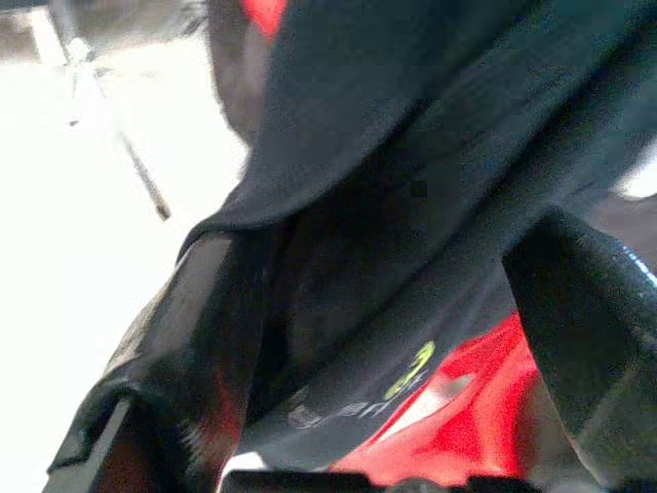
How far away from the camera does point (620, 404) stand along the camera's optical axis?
0.06 meters

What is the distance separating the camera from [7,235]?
862 millimetres

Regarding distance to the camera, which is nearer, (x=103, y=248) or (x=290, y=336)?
(x=290, y=336)

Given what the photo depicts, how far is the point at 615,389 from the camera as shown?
0.06 meters

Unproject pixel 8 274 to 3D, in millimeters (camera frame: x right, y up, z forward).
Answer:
(-636, -66, 818)

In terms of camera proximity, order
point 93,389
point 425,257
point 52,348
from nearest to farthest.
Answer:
point 93,389, point 425,257, point 52,348

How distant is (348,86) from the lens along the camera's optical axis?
7.0 cm

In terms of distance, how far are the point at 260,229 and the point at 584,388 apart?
6.2 cm

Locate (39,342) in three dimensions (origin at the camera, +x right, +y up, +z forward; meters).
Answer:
(-0.532, -0.185, 0.756)

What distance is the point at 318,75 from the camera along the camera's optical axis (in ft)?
0.23

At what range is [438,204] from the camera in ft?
0.25

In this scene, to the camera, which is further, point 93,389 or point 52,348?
point 52,348

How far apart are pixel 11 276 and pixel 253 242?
0.97m

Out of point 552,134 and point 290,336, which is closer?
point 552,134

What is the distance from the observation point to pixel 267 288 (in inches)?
3.29

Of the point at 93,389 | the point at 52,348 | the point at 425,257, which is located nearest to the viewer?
the point at 93,389

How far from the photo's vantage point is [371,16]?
0.214 feet

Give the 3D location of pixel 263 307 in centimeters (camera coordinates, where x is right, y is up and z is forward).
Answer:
(-1.3, -1.3, 8.1)

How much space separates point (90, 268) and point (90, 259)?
0.02 meters

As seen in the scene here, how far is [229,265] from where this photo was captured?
0.07 meters

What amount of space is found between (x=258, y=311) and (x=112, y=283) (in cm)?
87.7

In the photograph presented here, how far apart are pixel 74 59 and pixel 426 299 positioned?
3.026 feet
